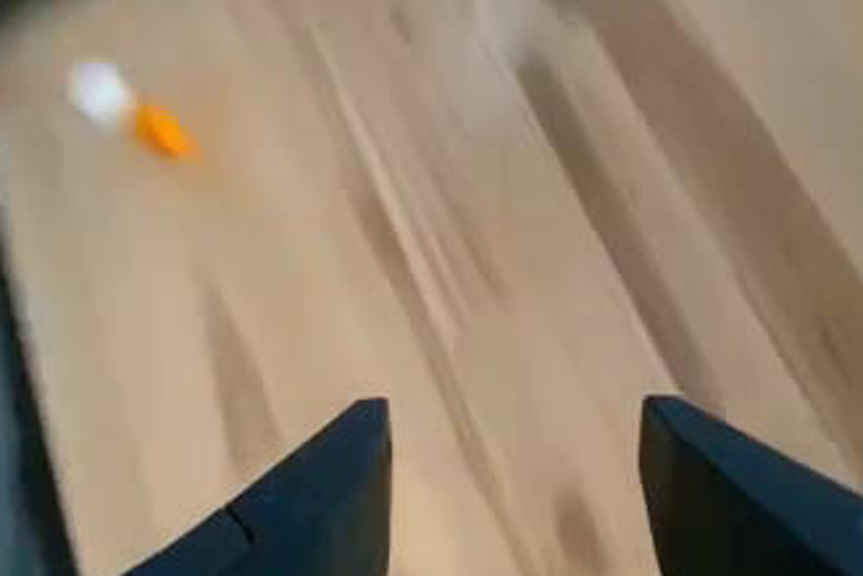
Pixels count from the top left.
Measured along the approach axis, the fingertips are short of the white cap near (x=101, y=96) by 34.3 centimeters.
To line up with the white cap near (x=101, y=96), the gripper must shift left.
